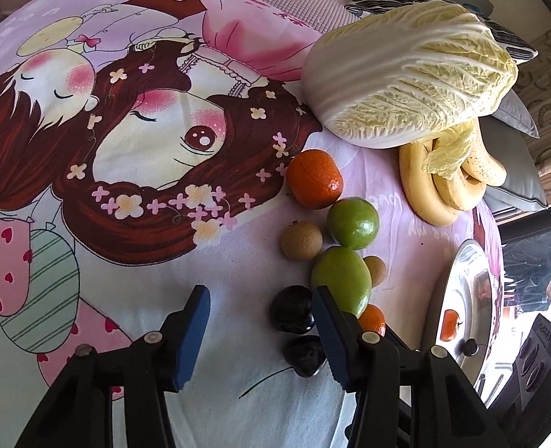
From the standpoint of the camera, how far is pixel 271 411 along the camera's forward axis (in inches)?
4.81

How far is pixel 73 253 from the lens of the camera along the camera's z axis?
3.84 inches

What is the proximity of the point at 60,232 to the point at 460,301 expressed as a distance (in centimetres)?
43.2

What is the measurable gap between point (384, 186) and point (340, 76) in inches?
4.43

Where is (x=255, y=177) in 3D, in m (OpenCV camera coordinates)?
(-0.013, -0.031, 0.160)

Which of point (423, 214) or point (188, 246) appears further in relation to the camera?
point (423, 214)

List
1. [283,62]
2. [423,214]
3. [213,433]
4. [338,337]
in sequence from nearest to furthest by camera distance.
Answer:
[338,337]
[213,433]
[283,62]
[423,214]

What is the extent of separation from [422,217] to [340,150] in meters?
0.13

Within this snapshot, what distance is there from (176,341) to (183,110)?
0.465 feet

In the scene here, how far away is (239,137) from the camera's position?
159 mm

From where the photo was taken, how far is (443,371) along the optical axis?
0.06 meters

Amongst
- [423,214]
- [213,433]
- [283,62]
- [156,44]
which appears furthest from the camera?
[423,214]

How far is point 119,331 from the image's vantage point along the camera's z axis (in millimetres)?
100

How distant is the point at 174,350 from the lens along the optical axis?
0.221 ft

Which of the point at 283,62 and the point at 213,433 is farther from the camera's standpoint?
the point at 283,62

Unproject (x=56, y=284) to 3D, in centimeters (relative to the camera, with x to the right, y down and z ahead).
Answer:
(-11.7, 3.2, 8.8)

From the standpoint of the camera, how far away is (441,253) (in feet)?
0.81

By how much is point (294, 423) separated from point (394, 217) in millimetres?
193

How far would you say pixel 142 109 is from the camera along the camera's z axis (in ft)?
0.43

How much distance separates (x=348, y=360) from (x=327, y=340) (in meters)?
0.03

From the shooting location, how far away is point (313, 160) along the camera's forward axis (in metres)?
0.15

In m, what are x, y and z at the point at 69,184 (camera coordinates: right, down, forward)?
(-0.121, -0.025, 0.104)
